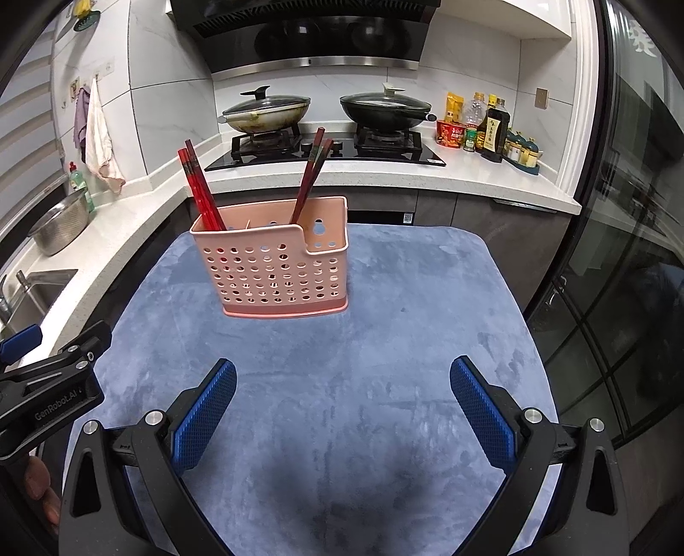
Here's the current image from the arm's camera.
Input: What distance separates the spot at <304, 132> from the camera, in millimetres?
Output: 1035 mm
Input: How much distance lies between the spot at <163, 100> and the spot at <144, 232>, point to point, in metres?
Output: 0.528 m
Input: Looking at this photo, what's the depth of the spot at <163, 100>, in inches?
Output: 22.3 in
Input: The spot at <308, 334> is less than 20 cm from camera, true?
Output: No
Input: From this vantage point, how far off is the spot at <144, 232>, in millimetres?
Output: 486 mm
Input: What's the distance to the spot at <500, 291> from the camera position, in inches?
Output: 15.7 in
